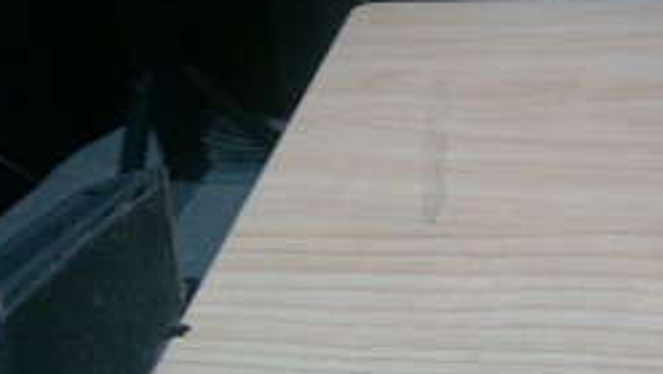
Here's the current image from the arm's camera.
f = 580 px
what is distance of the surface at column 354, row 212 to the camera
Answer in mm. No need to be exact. About 242 mm
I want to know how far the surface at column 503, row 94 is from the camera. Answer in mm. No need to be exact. About 330 mm
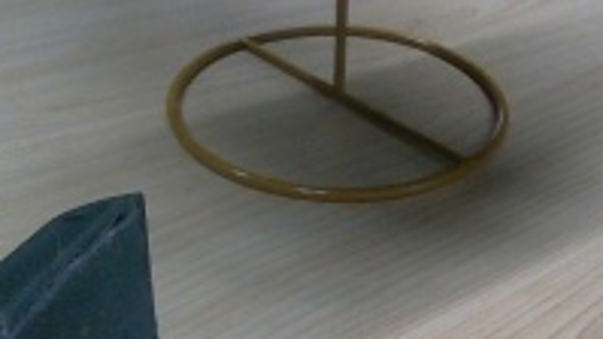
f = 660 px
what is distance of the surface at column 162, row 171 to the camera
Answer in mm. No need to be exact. About 275 mm
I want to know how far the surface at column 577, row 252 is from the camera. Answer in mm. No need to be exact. About 232 mm
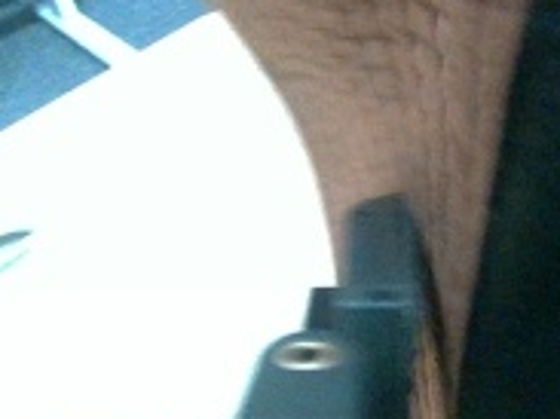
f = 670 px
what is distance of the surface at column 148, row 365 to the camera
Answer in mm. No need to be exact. About 310 mm
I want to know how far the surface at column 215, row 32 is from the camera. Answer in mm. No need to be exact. About 503 mm
